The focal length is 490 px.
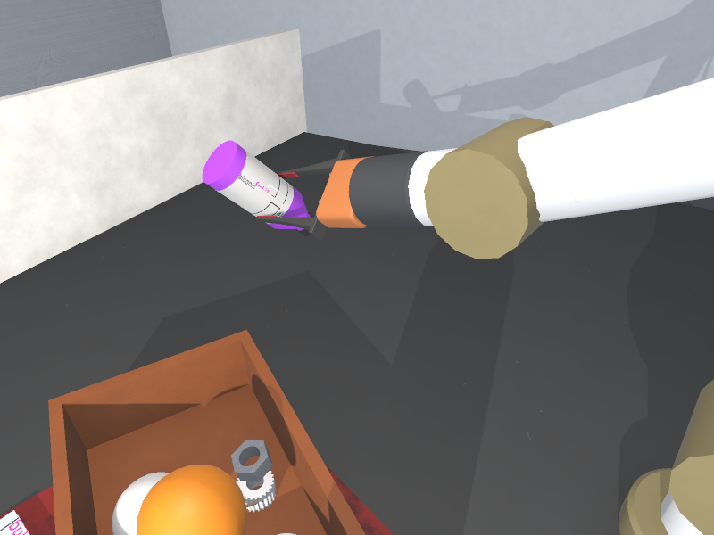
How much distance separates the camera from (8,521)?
1.441 ft

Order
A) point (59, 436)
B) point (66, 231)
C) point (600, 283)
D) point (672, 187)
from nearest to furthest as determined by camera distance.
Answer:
point (672, 187) → point (59, 436) → point (600, 283) → point (66, 231)

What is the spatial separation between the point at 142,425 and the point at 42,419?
0.121 meters

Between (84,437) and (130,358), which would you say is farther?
(130,358)

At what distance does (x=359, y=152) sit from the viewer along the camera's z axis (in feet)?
3.951

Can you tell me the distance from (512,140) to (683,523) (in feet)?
1.068

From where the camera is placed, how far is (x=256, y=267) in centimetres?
79.1

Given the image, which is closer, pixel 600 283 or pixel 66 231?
pixel 600 283

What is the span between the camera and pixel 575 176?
320 millimetres

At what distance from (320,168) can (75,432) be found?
0.372 m

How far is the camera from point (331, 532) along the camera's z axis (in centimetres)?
41.0

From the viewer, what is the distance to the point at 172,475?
357mm

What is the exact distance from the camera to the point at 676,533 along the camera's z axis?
388mm

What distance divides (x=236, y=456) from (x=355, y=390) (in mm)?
165

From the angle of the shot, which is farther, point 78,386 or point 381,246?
point 381,246

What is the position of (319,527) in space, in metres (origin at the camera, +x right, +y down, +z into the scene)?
(-0.034, 0.233, 0.437)

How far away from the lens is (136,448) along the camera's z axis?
507mm

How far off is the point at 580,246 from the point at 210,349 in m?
0.630

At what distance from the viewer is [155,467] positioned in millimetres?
489

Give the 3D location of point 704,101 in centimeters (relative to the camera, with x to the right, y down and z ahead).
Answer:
(18.9, -9.1, 26.5)

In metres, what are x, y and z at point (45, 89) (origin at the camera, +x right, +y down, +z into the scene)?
(-0.479, -0.273, 0.748)

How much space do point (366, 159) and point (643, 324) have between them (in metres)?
0.461

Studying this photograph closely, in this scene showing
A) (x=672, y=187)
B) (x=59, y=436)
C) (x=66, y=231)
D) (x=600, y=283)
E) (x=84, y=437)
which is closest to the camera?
(x=672, y=187)
